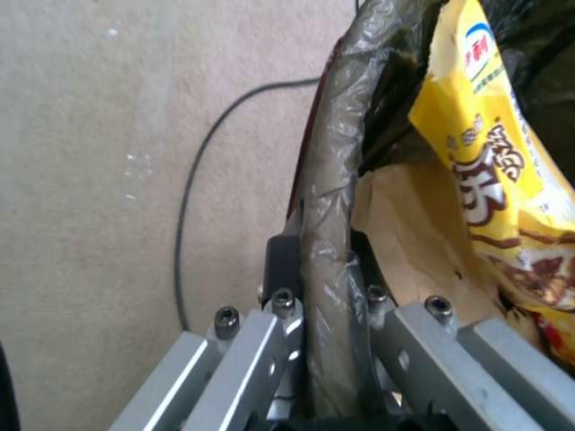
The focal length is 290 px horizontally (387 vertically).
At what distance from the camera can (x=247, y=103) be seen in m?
0.527

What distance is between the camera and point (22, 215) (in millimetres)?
371

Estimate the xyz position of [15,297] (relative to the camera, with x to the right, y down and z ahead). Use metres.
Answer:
(-0.314, 0.070, 0.336)

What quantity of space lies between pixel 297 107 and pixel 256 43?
0.144 m

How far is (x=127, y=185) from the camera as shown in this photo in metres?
0.417

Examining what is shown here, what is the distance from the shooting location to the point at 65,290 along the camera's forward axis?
0.352 m

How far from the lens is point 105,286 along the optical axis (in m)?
0.364

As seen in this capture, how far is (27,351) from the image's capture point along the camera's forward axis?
322mm

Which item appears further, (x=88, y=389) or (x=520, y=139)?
(x=88, y=389)

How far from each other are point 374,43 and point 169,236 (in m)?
0.355

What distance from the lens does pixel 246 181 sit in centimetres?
47.5

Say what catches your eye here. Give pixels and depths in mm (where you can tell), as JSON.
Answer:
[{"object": "tan paper scrap", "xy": [414, 240]}, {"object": "yellow snack wrapper", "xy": [496, 169], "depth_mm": 112}]

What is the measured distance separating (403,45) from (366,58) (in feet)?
0.086

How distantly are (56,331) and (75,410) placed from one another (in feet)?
0.238

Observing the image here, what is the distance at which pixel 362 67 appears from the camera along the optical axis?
0.119 meters

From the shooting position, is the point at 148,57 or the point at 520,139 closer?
the point at 520,139

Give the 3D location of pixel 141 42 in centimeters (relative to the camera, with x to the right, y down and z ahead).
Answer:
(-26.1, -23.7, 52.4)

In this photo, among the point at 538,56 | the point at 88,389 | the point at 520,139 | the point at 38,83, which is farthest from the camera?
the point at 38,83
